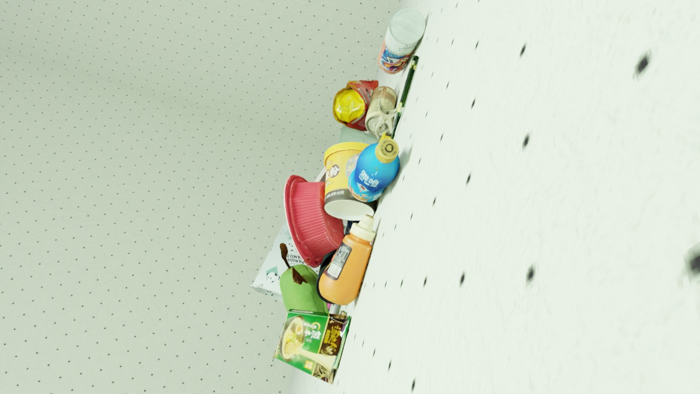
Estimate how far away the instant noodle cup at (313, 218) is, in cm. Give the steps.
Endpoints: (291, 175), (327, 254)
Physical size ~ 17.1 cm
Size in the image = sqrt((327 - 291)**2 + (254 - 175)**2) = 87 px
Focal length ~ 500 px
Depth = focal length * physical size / size in the image = 500 * 17.1 / 87 = 98.3 cm
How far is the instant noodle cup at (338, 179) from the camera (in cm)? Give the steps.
Endpoints: (344, 142), (350, 221)
Physical size ~ 14.9 cm
Size in the image = sqrt((350 - 344)**2 + (221 - 142)**2) = 79 px
Depth = focal length * physical size / size in the image = 500 * 14.9 / 79 = 94.3 cm
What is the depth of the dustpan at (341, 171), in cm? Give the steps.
Endpoints: (346, 127), (345, 224)
Physical size ~ 24.0 cm
Size in the image = sqrt((346 - 345)**2 + (224 - 127)**2) = 97 px
Depth = focal length * physical size / size in the image = 500 * 24.0 / 97 = 123.7 cm
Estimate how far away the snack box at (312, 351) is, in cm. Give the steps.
Endpoints: (343, 313), (322, 380)
Physical size ~ 11.9 cm
Size in the image = sqrt((343 - 322)**2 + (380 - 313)**2) = 70 px
Depth = focal length * physical size / size in the image = 500 * 11.9 / 70 = 85.0 cm
